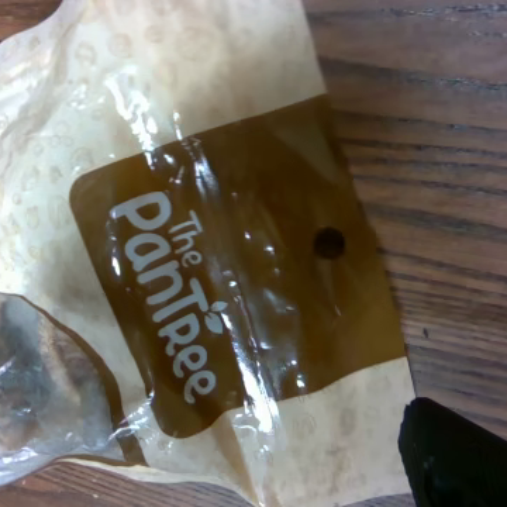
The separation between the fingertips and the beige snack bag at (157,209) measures 5 centimeters.
